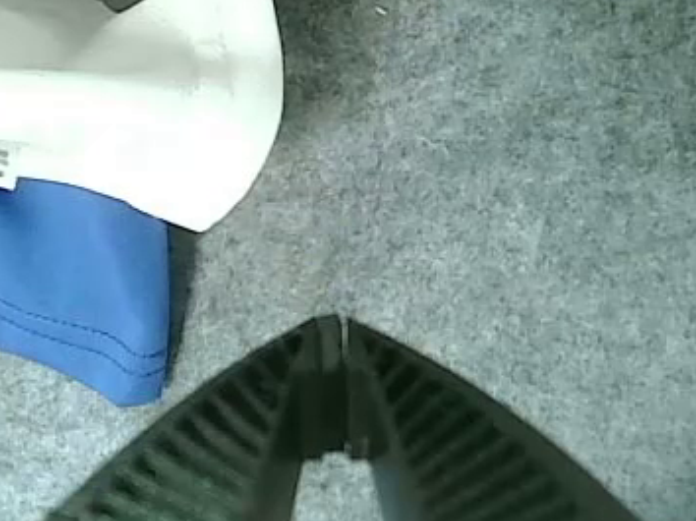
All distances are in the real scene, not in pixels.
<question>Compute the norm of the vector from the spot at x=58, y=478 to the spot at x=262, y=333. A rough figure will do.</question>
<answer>Roughly 8 cm</answer>
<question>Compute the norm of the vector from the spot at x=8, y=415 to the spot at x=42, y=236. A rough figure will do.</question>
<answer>Roughly 6 cm</answer>
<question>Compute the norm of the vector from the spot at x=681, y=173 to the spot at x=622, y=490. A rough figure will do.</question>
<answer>Roughly 9 cm</answer>
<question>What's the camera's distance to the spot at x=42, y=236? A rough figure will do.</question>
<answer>Roughly 25 cm</answer>
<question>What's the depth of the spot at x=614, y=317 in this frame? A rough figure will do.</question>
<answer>Roughly 23 cm</answer>
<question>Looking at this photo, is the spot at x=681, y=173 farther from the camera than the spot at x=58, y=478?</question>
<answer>No</answer>
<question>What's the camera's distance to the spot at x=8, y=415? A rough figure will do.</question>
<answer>Roughly 27 cm</answer>
